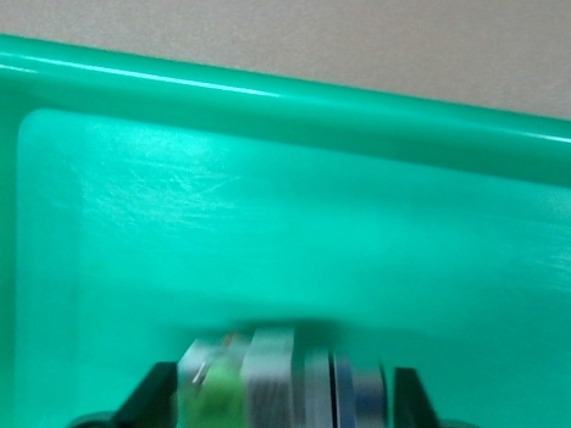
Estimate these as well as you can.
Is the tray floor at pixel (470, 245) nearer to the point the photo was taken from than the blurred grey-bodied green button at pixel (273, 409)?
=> no
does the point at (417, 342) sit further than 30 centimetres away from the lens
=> no
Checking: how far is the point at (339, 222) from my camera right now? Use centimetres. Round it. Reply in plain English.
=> The point at (339, 222) lies at roughly 17 centimetres from the camera.
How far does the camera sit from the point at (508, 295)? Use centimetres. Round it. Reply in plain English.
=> The point at (508, 295) is at a depth of 17 centimetres.
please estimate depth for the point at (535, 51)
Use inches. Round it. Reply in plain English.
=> The camera is separated from the point at (535, 51) by 6 inches.
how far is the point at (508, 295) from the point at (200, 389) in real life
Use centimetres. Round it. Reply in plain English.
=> A straight line from the point at (200, 389) to the point at (508, 295) would be 11 centimetres long.
